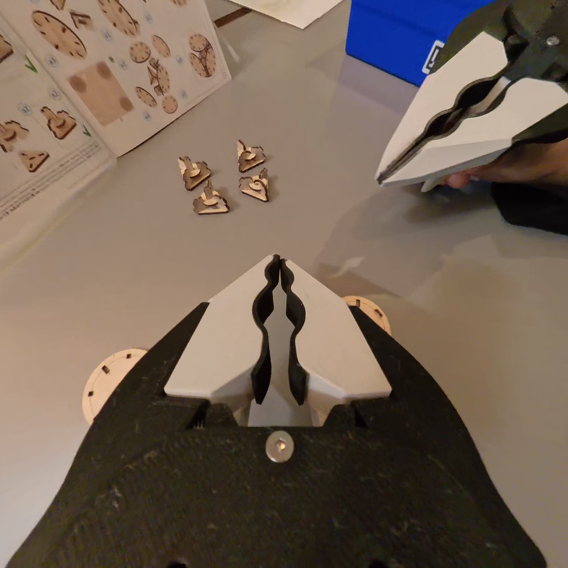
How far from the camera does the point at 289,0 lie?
392mm

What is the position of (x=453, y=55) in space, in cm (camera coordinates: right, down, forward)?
(9.5, -12.8, 13.3)

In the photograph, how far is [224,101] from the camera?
28.9cm

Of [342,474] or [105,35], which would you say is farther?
[105,35]

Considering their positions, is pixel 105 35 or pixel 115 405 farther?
pixel 105 35

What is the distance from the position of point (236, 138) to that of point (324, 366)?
0.28 metres

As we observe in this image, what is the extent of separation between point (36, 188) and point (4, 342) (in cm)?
12.5

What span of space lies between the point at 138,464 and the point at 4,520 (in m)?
0.18

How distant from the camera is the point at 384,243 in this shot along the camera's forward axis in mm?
217

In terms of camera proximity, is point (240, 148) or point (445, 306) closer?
point (445, 306)

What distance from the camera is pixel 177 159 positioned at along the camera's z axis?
249 mm

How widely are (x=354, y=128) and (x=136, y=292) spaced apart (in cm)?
28.7

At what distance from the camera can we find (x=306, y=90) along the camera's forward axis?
0.30m

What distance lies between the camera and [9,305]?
0.601 ft

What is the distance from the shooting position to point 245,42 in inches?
13.46

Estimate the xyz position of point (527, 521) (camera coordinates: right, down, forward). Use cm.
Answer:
(14.5, 14.1, 14.2)

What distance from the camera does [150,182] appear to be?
0.24m

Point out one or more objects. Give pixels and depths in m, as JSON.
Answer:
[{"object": "grey table", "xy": [153, 276], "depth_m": 0.197}, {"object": "propped instruction sheet", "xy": [92, 77], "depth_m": 0.209}, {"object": "blue bin", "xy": [390, 40], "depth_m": 0.294}]
